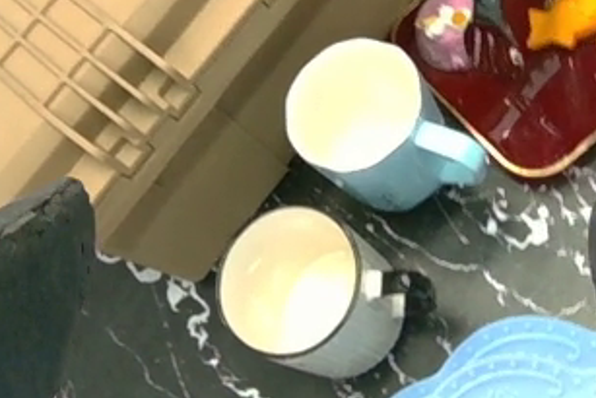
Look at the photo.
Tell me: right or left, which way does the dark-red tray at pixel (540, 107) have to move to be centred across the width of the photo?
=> left
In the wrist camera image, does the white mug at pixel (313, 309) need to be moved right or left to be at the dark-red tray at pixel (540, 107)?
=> right
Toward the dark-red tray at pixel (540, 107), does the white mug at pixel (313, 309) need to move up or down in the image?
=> up
